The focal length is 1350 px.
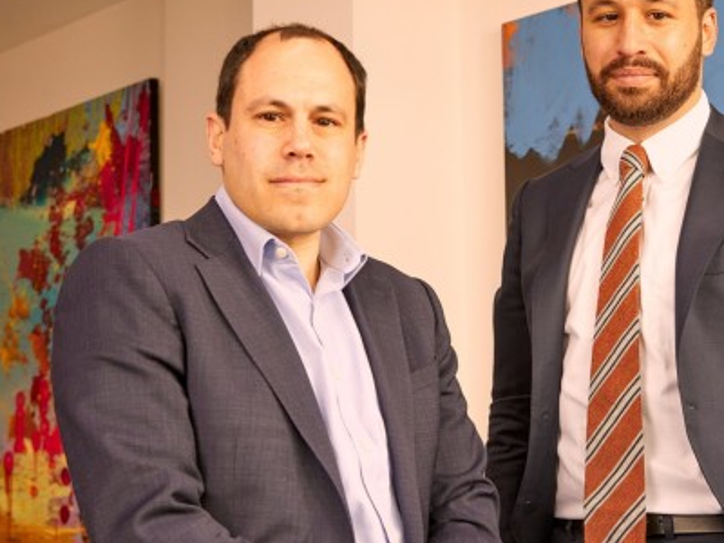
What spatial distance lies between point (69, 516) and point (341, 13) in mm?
2553

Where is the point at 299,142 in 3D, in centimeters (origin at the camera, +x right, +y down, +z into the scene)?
(-8, -17, 179)

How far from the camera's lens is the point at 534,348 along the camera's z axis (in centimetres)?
212

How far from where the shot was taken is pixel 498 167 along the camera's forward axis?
14.8 feet

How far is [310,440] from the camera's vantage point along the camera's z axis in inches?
64.9

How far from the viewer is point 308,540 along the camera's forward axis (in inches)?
64.3

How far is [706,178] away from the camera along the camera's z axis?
1984 millimetres

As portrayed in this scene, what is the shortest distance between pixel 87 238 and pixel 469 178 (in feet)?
6.45

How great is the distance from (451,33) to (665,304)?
113 inches

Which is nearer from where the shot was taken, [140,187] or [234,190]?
[234,190]

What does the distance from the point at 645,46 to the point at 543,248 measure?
38cm

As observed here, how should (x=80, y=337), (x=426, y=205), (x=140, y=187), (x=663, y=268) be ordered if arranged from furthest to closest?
(x=140, y=187)
(x=426, y=205)
(x=663, y=268)
(x=80, y=337)

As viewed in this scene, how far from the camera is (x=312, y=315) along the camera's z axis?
1804 millimetres

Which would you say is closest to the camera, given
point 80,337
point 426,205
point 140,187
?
point 80,337

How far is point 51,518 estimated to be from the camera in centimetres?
583

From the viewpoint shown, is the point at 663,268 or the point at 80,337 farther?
the point at 663,268

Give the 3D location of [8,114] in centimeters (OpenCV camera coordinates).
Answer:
(-167, -74, 658)

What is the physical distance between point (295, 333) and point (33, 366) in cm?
451

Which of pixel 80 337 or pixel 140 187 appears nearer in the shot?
pixel 80 337

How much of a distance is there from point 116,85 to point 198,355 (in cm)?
452

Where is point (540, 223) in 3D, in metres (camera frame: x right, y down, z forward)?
(0.30, -0.08, 2.24)

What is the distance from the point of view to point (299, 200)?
1792 millimetres

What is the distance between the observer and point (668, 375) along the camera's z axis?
1.93 metres
